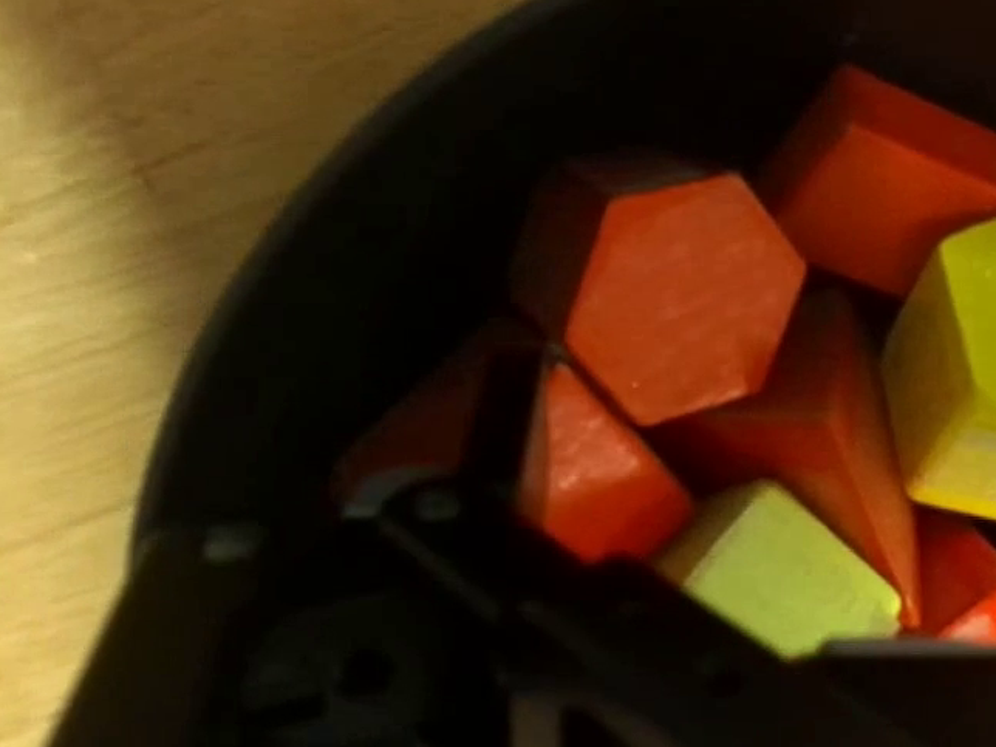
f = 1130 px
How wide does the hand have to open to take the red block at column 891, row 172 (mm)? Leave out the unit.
30
